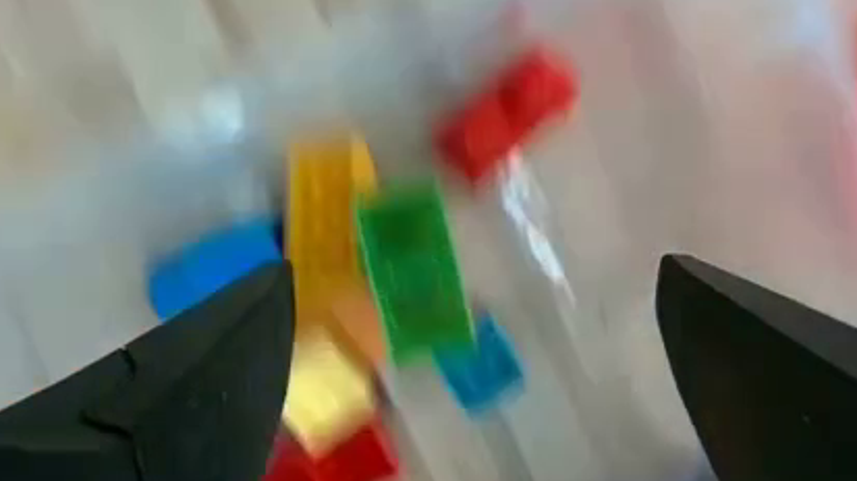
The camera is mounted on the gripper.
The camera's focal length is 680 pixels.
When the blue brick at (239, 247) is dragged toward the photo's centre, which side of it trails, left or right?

Left

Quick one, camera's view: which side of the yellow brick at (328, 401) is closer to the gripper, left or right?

Right

